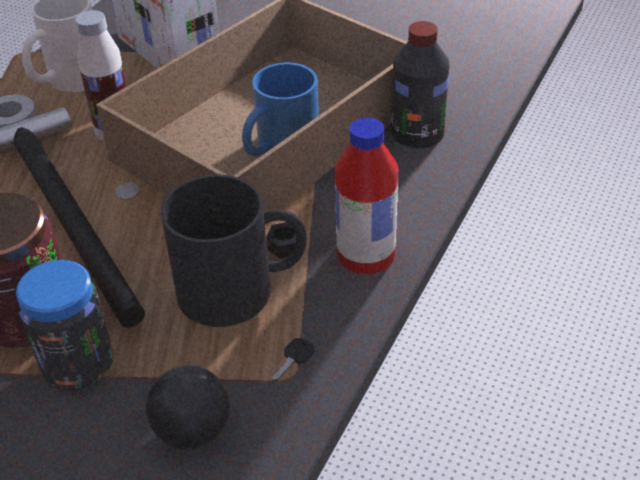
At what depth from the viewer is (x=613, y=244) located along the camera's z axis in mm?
2226

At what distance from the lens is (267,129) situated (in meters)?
1.006

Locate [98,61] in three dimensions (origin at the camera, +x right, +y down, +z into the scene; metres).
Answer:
(-0.234, -0.188, 1.001)

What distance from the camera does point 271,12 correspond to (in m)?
1.139

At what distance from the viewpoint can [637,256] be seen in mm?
2194

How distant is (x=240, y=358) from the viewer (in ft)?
2.741

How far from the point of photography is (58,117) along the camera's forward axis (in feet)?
3.501

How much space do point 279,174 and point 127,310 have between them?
21.1 cm

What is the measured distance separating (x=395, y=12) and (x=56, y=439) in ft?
2.444

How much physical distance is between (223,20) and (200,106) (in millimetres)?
205

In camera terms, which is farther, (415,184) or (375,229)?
(415,184)

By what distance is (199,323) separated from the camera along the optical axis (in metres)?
0.866

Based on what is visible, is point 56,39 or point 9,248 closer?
point 9,248

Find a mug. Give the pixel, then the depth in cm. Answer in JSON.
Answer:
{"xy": [56, 43], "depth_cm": 109.9}

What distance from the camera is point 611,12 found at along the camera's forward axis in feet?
9.807

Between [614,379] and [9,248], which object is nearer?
[9,248]

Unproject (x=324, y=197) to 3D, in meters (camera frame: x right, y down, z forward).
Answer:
(0.005, -0.045, 0.995)

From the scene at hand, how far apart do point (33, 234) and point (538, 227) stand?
167.1cm
